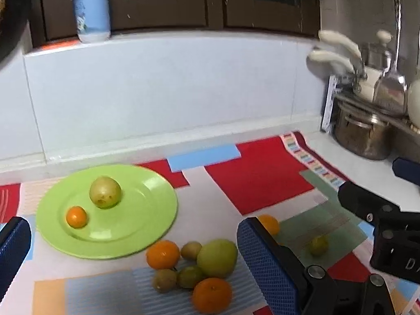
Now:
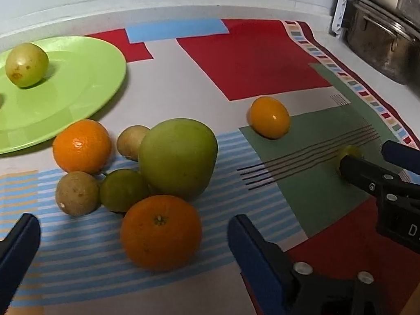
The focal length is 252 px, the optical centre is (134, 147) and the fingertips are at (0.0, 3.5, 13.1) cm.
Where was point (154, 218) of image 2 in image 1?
[211, 287]
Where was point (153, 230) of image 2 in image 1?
[211, 293]
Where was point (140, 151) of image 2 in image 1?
[198, 257]
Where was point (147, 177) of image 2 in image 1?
[203, 269]
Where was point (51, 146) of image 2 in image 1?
[139, 254]
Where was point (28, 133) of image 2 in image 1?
[120, 245]
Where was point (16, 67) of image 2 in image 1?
[102, 196]
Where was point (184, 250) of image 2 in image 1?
[225, 302]
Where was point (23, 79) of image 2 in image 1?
[105, 204]
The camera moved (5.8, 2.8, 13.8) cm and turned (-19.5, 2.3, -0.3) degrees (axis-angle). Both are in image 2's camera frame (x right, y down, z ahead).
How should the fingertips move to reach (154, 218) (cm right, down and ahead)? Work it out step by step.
Match in image 1: (211, 287)
Lens distortion: too large to triangulate
Depth by eye ≈ 11.6 cm
Right of the camera ≈ 1.0 cm
Down from the camera ≈ 3.4 cm
Offset = (right, down, depth) − fingertips = (1.0, 3.4, 11.6) − (0.0, 3.5, 13.1) = (1.0, -0.1, -1.5) cm
Between the fingers? yes
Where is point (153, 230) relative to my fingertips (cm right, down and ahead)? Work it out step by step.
Match in image 1: (211, 293)
Lens distortion: too large to triangulate
Depth by eye ≈ 11.3 cm
Right of the camera ≈ 0.9 cm
Down from the camera ≈ 3.9 cm
Offset = (right, down, depth) − fingertips = (0.9, 3.9, 11.3) − (0.0, 3.5, 13.1) = (0.9, 0.4, -1.8) cm
Between the fingers? yes
